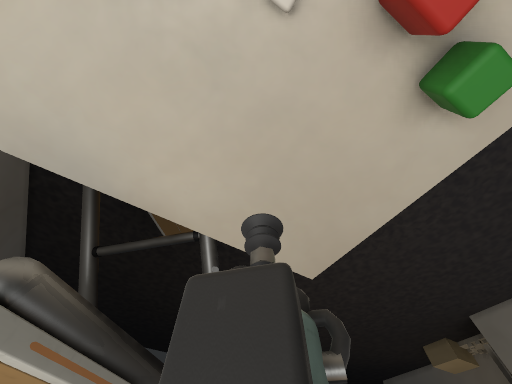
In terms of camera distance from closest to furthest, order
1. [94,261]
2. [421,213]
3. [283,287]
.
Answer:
1. [283,287]
2. [94,261]
3. [421,213]

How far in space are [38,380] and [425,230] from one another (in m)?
1.771

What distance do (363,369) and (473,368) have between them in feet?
3.611

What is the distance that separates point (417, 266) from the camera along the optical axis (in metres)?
1.646

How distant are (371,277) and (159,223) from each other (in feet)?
5.132

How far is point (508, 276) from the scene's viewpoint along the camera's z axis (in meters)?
1.707

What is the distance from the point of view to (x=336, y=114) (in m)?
0.295

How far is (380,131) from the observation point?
30.7 cm

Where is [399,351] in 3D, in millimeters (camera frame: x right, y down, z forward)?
(1589, 1766, 2510)

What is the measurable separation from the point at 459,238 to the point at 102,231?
7.599 ft

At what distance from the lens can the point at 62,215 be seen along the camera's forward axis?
1.387 m

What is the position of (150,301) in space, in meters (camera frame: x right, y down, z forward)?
(-0.907, 0.941, 1.949)

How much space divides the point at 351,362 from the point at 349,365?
9.6cm

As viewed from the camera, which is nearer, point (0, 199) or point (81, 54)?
point (81, 54)

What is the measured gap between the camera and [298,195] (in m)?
0.370

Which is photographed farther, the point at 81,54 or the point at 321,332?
the point at 321,332

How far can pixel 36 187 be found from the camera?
1267 millimetres

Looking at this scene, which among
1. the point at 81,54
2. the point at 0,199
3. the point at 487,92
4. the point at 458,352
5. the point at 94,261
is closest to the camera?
the point at 487,92

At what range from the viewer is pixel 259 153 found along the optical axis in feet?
1.074

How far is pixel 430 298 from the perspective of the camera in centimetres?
188.9

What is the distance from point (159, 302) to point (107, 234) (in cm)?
84.0

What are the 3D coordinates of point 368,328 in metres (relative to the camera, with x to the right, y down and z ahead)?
(1.093, 1.327, 2.204)

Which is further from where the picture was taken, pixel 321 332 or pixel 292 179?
pixel 321 332
